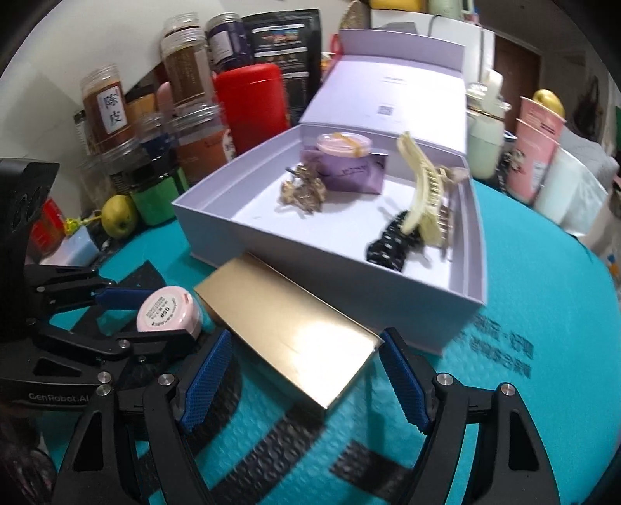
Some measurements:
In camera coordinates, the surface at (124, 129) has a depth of 8 inches.
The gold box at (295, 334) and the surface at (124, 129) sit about 13 inches from each other.
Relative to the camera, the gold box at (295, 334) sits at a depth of 4 inches.
